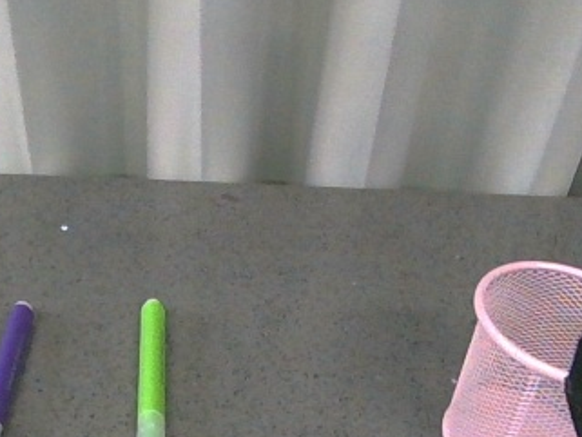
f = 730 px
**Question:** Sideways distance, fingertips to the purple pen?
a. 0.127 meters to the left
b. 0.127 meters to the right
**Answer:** a

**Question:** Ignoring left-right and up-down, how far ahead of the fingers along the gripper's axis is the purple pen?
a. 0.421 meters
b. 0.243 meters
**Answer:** b

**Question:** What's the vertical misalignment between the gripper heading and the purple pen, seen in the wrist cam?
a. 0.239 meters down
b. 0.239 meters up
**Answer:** a

